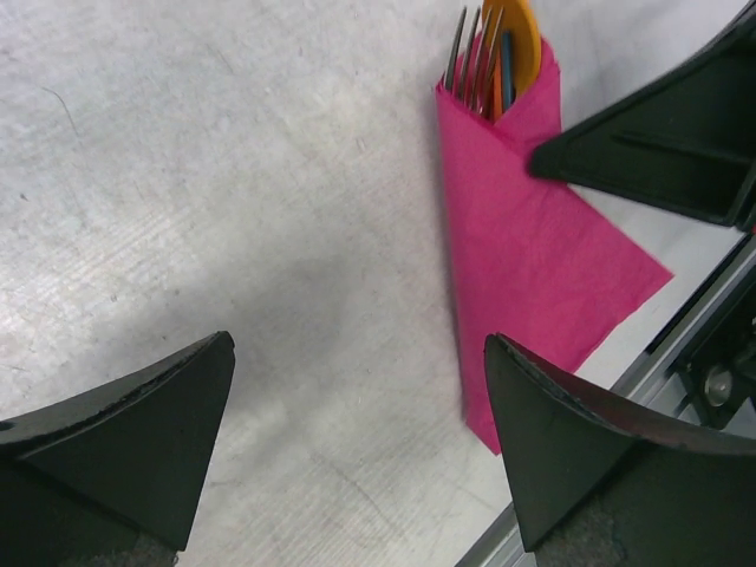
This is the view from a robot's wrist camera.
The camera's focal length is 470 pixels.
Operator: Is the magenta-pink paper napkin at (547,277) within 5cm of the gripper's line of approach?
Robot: Nope.
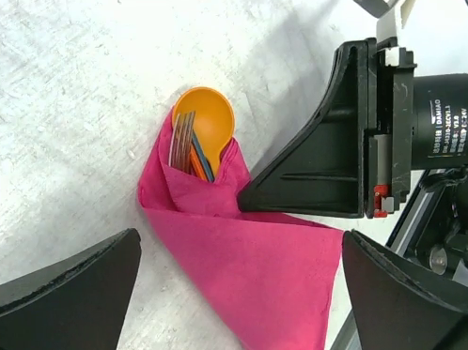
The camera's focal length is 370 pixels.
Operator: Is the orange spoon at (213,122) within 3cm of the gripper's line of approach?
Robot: Nope.
